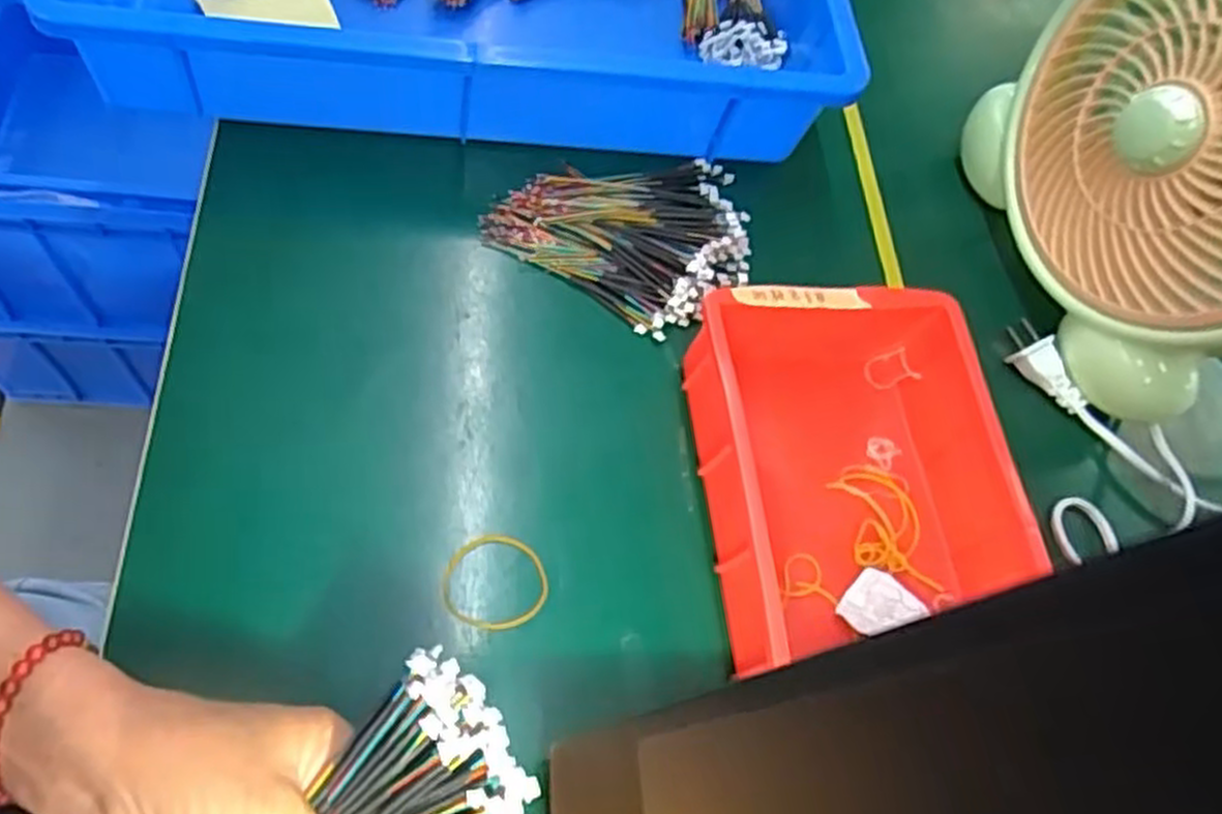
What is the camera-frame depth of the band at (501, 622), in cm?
37.5
